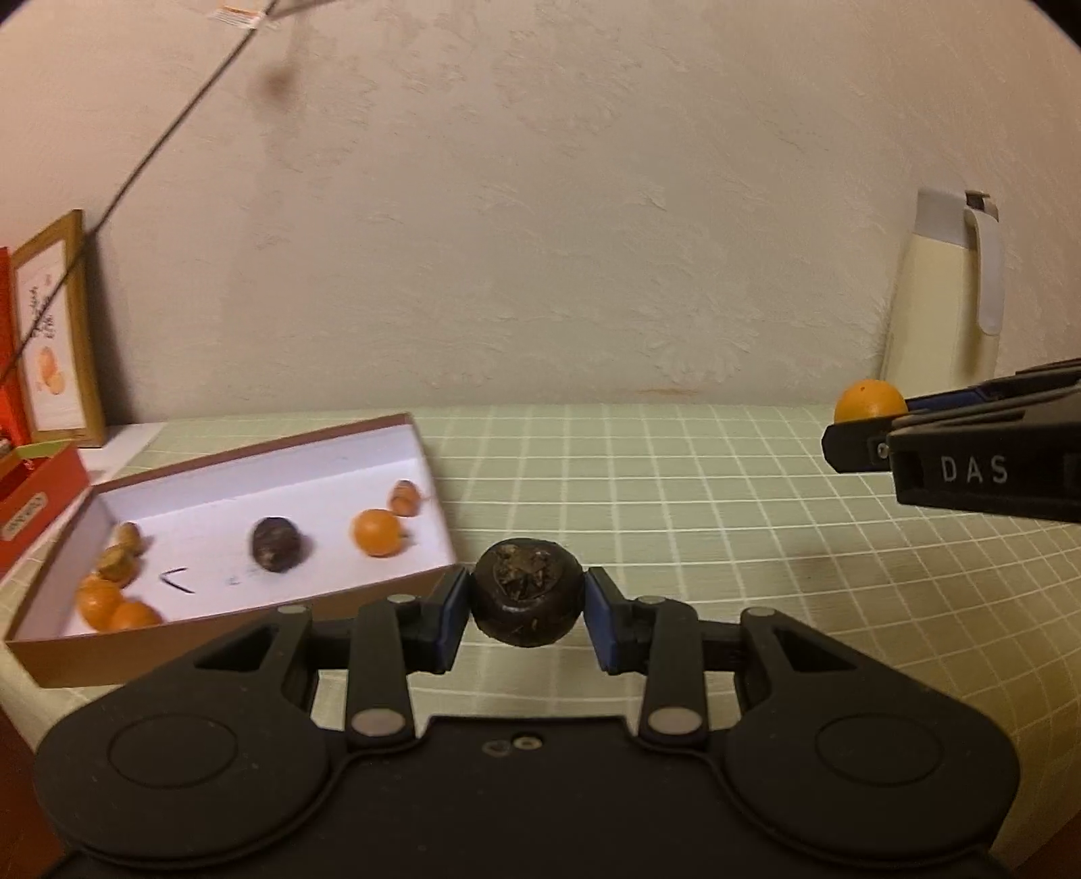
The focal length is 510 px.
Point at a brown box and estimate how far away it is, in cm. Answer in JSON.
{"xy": [196, 511], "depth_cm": 37.8}
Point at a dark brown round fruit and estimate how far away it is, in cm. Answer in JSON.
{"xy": [527, 590], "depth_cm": 14.0}
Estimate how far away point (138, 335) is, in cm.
53.8
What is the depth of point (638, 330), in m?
0.506
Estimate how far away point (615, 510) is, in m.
0.362
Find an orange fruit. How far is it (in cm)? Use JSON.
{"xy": [872, 398], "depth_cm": 16.0}
